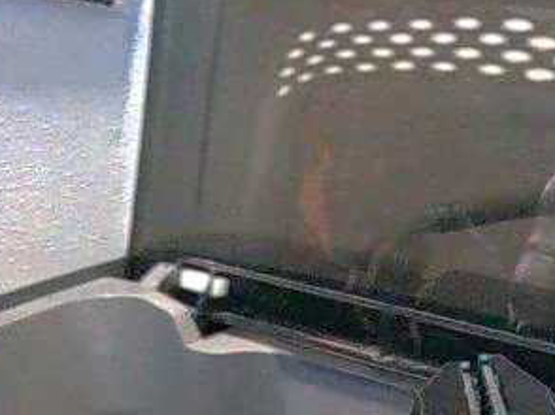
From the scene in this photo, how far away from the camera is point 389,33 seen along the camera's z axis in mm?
349

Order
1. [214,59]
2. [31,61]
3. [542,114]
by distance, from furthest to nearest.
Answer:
[31,61]
[214,59]
[542,114]

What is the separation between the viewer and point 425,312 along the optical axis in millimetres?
340

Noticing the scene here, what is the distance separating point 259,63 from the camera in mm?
382

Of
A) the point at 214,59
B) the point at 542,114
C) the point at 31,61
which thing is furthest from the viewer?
the point at 31,61

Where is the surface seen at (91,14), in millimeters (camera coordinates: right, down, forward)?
(-129, -136, 583)

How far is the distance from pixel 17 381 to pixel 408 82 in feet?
0.720

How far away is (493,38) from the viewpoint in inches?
12.75

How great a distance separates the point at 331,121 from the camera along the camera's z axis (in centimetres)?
36.5

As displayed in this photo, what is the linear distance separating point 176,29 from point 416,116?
0.133 metres

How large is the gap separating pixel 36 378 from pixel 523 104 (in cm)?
24.8

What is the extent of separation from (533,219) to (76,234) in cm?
39.3

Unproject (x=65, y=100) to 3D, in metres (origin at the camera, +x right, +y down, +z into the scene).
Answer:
(-0.148, -0.074, 0.580)

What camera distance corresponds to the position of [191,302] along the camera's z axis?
15.48 inches

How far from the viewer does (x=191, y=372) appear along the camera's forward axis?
1.209ft

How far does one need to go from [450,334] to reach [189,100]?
177 mm

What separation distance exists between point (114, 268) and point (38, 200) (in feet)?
0.586

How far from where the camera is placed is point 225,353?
363 mm

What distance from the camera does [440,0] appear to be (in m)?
0.336

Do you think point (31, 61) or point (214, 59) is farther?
point (31, 61)

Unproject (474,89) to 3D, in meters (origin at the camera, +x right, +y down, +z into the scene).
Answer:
(0.086, -0.051, 0.329)

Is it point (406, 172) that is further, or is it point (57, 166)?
point (57, 166)
